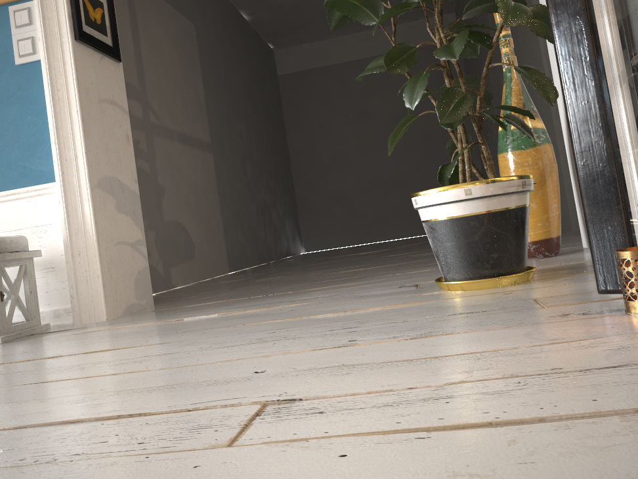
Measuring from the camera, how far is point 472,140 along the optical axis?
7.92 metres

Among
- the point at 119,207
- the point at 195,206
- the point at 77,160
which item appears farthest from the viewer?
the point at 195,206

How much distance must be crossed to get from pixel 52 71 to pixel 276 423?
2179mm

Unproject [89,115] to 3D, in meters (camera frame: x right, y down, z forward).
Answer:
(-0.97, -0.53, 2.44)

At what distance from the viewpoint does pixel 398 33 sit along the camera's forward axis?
8049 millimetres

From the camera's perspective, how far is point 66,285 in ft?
7.99

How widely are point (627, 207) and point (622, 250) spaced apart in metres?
0.13

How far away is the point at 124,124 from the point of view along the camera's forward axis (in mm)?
2727

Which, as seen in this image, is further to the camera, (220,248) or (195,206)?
(220,248)

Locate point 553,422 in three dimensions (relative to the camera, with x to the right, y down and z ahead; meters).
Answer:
(0.23, 0.18, 0.58)

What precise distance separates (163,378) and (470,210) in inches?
36.3

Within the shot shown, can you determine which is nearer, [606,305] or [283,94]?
[606,305]

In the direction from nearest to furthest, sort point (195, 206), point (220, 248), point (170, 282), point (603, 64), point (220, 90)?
point (603, 64)
point (170, 282)
point (195, 206)
point (220, 248)
point (220, 90)

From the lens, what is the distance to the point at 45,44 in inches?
93.1

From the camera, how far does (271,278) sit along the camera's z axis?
11.5 feet

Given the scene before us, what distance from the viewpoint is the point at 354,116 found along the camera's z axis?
26.9ft

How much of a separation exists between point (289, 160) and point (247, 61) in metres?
1.89

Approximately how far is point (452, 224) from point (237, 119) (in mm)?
4808

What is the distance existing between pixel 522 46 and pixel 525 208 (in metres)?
2.87

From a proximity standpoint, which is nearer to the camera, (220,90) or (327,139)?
(220,90)

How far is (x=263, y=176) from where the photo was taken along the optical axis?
6796mm

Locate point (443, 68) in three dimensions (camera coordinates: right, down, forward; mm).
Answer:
(375, -516, 1718)

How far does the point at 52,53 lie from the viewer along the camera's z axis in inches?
93.6
